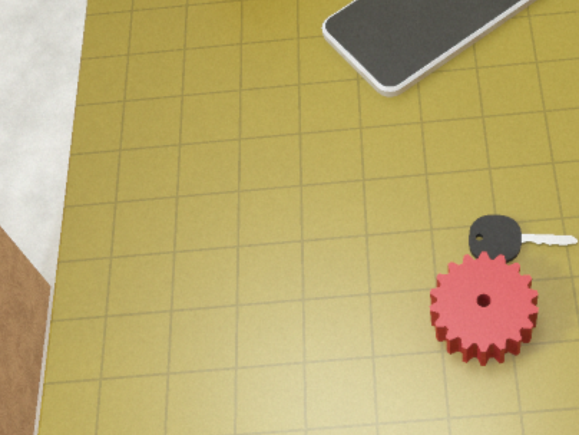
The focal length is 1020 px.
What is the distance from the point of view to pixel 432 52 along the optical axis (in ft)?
1.900

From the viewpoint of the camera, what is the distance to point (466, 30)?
583 mm

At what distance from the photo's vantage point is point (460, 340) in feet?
1.584

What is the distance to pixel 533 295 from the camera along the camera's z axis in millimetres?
484

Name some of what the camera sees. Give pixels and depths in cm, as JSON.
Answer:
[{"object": "gear", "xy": [483, 309], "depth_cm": 48.5}, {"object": "key", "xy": [508, 237], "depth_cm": 51.8}, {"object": "phone", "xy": [444, 2], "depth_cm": 59.6}]

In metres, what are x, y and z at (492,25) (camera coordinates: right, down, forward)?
(0.118, -0.112, 0.584)

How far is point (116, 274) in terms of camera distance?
549 millimetres

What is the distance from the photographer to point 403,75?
574 mm

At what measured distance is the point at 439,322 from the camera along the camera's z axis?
0.486m

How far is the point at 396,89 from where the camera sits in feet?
1.875
